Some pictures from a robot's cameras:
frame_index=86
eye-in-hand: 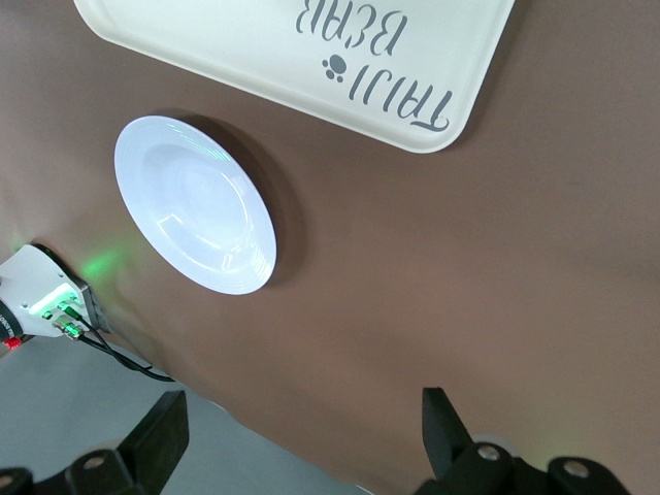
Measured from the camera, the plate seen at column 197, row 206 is 46.7cm away.
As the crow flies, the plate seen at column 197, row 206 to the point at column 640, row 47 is 41.6cm.
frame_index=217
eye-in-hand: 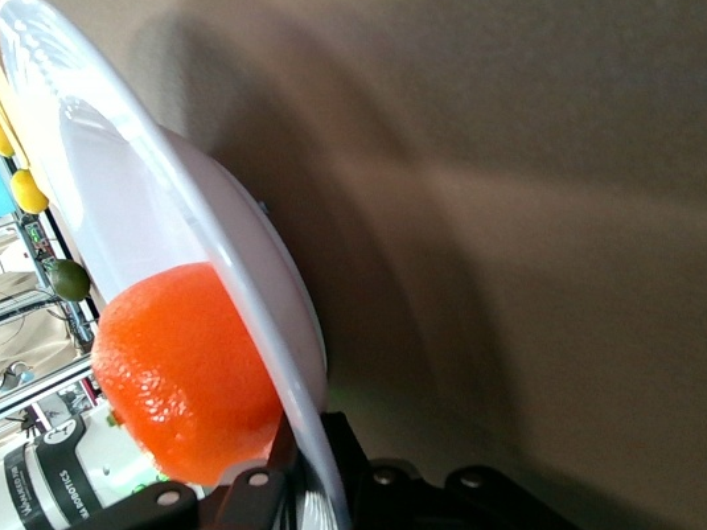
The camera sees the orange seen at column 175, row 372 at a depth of 13.7cm.
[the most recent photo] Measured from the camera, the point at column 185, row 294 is 15.0cm away.
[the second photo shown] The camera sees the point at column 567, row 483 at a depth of 10.5cm.
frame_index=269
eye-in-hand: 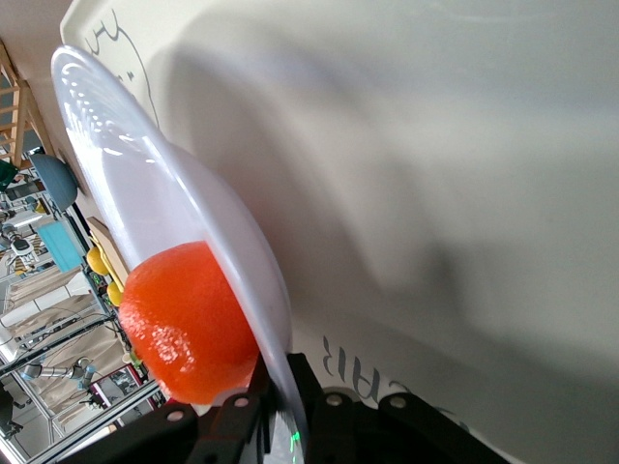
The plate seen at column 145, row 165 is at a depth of 20.4cm.
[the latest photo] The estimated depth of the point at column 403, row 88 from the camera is 9.0cm.
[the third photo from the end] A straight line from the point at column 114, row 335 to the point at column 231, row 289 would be 55.7cm long.
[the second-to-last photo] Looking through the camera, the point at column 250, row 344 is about 14.3cm away.
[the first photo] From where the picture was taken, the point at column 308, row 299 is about 48.5cm away.
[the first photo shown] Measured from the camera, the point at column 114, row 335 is 88.2cm away.
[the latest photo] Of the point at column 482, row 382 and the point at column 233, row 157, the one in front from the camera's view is the point at column 482, row 382.
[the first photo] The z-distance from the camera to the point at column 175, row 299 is 64.8cm.
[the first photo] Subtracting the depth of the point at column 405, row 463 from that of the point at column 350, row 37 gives -31.3cm.
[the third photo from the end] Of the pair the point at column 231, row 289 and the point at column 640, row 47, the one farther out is the point at column 231, row 289.
